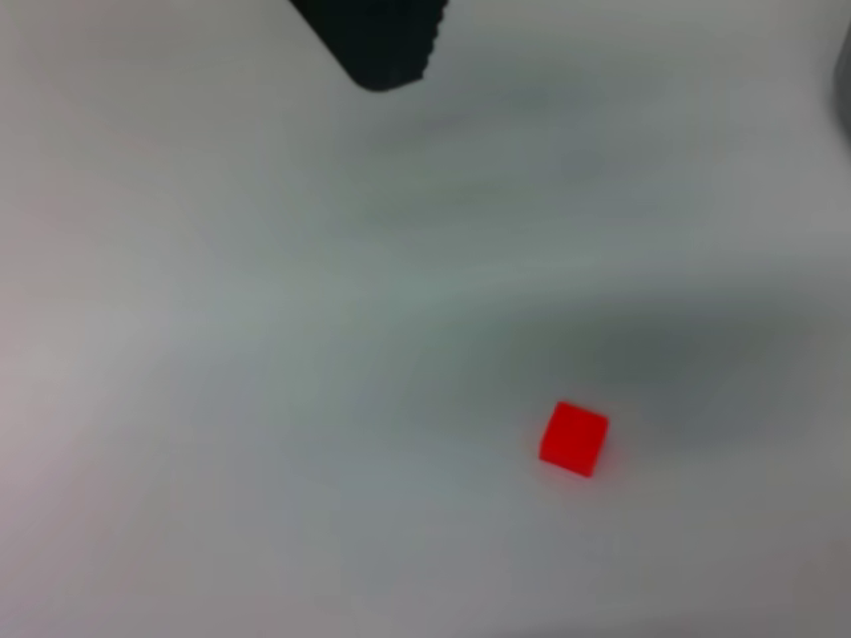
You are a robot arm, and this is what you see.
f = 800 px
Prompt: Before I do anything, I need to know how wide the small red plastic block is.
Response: 1.5 cm

